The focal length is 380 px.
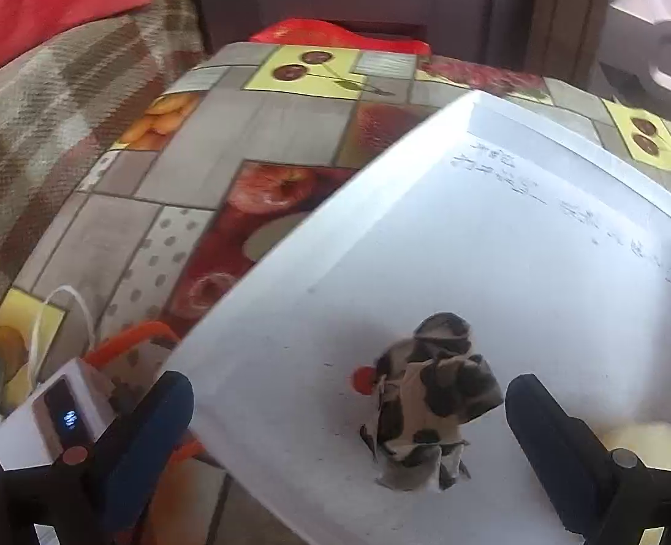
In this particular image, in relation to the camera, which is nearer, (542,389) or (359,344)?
(542,389)

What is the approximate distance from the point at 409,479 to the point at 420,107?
1.004ft

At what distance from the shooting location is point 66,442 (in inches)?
5.06

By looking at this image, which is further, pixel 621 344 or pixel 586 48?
pixel 586 48

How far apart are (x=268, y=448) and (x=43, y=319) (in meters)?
0.19

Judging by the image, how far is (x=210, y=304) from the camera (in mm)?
213

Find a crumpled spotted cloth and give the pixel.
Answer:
[424,403]

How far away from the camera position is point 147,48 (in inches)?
14.59

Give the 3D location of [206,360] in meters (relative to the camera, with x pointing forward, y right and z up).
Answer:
(0.152, -0.056, -0.038)

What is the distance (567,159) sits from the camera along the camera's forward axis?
0.25 meters

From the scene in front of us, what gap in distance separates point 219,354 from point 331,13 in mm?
681

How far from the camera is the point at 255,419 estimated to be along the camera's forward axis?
16.4 centimetres

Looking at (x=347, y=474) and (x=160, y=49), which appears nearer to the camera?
(x=347, y=474)

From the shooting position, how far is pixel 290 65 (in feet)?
1.22

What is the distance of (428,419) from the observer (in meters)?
0.12

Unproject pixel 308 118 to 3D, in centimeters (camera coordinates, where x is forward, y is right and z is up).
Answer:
(31.4, -2.5, 13.6)

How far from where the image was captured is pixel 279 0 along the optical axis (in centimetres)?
58.6

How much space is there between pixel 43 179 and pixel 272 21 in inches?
21.20
